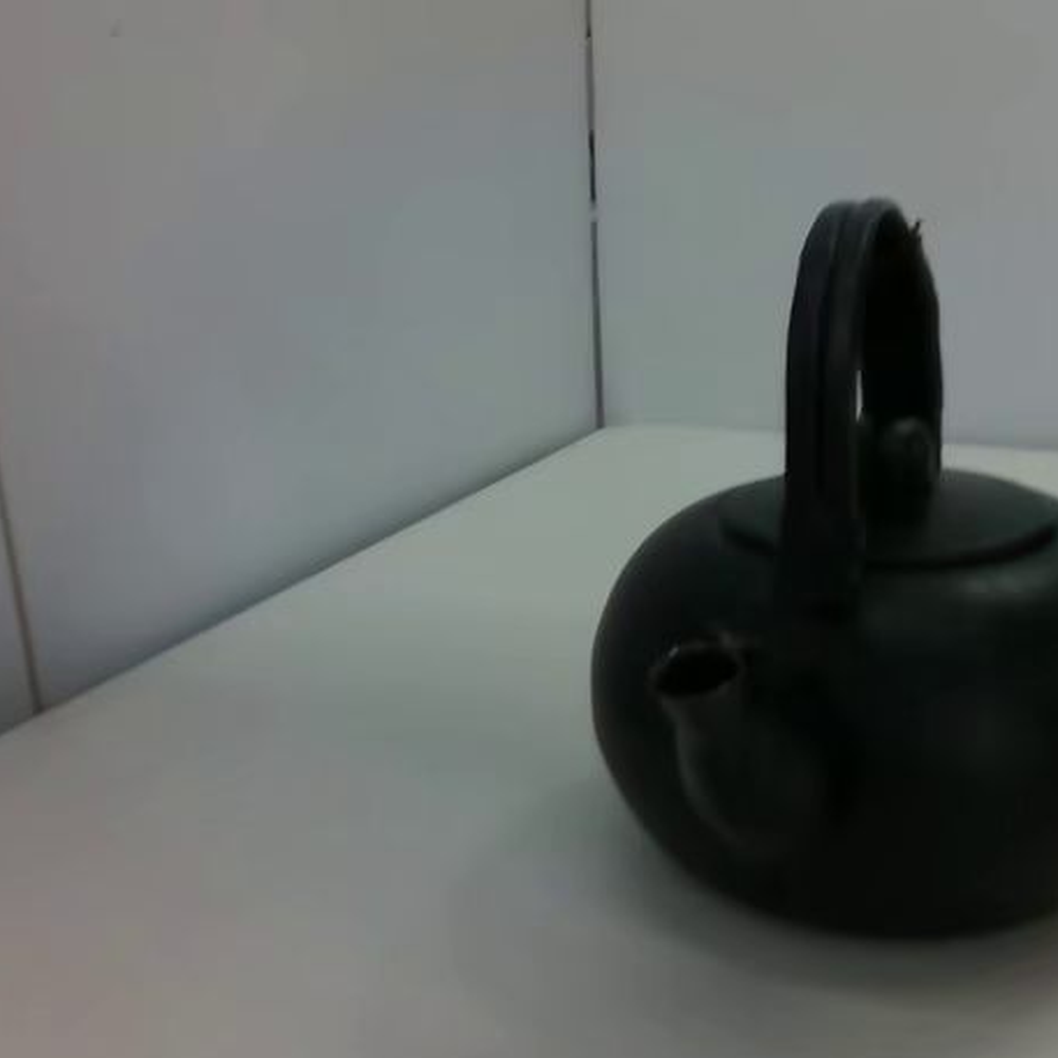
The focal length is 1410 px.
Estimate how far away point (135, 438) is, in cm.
49.3
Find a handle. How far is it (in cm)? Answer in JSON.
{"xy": [883, 475], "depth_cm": 30.8}
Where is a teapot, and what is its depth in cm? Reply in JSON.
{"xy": [894, 684], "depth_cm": 27.9}
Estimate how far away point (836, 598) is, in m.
0.28
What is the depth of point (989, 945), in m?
0.31
